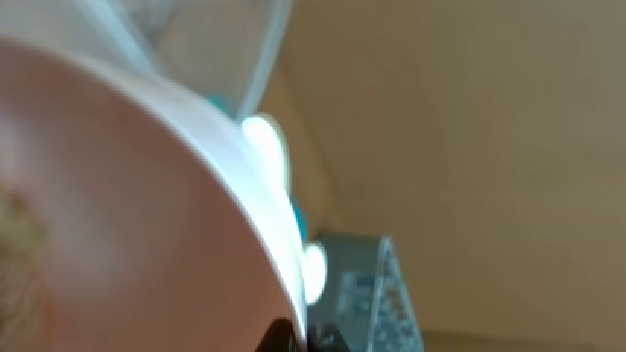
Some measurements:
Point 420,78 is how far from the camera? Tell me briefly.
60.3 cm.
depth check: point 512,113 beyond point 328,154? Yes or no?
no
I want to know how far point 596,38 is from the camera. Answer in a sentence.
I'd say 51.0 cm.
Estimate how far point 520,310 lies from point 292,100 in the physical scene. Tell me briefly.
Roughly 75.2 cm.
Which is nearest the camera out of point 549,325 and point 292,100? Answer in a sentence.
The closer one is point 292,100.
